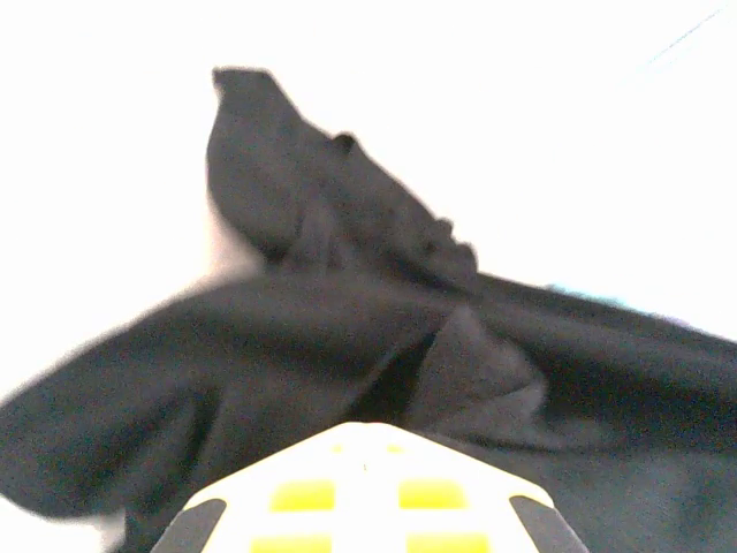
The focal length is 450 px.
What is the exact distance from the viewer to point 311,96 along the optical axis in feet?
1.423

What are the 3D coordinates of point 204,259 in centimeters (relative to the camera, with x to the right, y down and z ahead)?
(-11.0, -1.3, 31.4)

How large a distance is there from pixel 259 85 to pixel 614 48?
22.34 inches

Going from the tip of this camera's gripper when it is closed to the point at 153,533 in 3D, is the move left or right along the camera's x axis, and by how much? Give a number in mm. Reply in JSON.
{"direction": "left", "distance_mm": 102}

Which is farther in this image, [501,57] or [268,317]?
[501,57]

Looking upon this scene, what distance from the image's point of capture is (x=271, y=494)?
0.223ft

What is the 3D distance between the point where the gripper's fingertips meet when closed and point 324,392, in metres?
0.178

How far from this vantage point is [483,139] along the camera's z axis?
56.6 cm

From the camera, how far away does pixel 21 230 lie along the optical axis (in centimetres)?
26.2

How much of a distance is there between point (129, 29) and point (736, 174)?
2.446 feet

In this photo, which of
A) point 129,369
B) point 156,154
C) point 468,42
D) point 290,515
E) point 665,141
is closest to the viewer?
point 290,515

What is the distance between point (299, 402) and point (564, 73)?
2.232 ft

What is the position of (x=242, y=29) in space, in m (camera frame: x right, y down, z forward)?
(-0.112, -0.233, 0.420)

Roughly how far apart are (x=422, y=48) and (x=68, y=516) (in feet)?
1.918

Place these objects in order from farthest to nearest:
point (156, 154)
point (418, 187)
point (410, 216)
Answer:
point (418, 187) → point (410, 216) → point (156, 154)

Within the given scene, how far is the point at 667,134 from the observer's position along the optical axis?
2.226 ft

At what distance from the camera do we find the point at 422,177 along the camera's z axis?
1.554ft

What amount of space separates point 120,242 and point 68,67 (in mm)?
139

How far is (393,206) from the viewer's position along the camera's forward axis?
39.7 centimetres

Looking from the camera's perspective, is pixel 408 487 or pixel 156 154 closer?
pixel 408 487

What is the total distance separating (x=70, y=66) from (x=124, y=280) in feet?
0.546

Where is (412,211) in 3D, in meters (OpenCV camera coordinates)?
(0.046, -0.061, 0.412)

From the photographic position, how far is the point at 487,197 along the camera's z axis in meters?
0.522

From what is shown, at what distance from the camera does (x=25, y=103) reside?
291 mm

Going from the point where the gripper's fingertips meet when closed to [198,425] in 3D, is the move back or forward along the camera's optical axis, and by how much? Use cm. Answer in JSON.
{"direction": "forward", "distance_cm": 15.1}

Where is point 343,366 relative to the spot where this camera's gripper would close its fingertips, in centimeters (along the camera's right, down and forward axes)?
(-1.2, 1.8, 18.1)

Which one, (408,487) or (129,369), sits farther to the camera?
(129,369)
